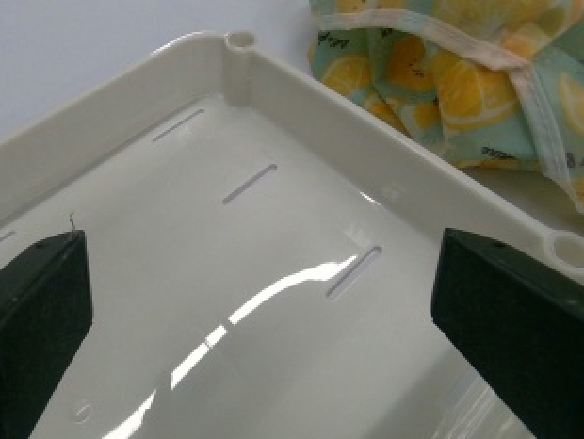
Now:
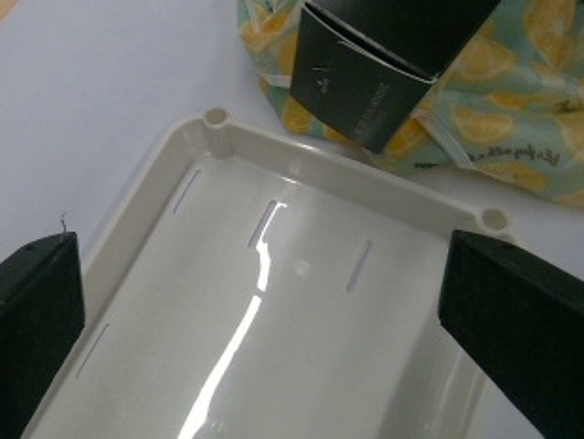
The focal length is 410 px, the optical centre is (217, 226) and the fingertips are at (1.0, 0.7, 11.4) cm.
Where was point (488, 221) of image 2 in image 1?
[563, 251]
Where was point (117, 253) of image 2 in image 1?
[64, 157]
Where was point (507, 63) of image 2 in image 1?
out of view
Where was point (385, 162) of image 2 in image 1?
[440, 142]
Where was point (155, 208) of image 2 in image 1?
[132, 126]
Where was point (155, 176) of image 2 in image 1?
[144, 83]
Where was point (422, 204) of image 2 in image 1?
[470, 207]
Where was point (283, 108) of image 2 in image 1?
[327, 70]
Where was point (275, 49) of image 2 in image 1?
out of view
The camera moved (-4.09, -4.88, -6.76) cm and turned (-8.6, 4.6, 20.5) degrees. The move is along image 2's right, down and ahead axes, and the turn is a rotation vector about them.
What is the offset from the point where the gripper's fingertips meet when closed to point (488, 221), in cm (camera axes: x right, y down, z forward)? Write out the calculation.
Same point in image 1: (563, 251)
Lens distortion: small
With the camera's turn undone = (563, 251) rotated by (8.6, -4.6, -20.5) degrees = (495, 78)
Disparity in y = 78 - 221 = -143 px
Pixels from centre = 78 - 226 = -148 px
Depth = (focal length * move down - pixels from centre * move ahead) / disparity = (410 * (-4.88) - (-148) * (-6.76)) / (-143) = (-2000.8 - 1000.48) / (-143) = -3001.28 / (-143) = 21.0 cm
Right of the camera ≈ 14.1 cm
Down from the camera ≈ -0.3 cm
From the fingertips = (right, down, depth) - fingertips = (14.1, -0.3, 21.0) - (1.0, 0.7, 11.4) = (13.1, -1.0, 9.6) cm
Would closing now pinch that exact spot? no
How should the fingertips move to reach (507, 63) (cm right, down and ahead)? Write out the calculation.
Same point in image 1: out of view, so can't triangulate
Depth by eye ≈ 20.0 cm
Right of the camera ≈ 14.3 cm
Down from the camera ≈ -8.1 cm
From the fingertips = (right, down, depth) - fingertips = (14.3, -8.1, 20.0) - (1.0, 0.7, 11.4) = (13.3, -8.8, 8.6) cm
Would closing now pinch that exact spot? no
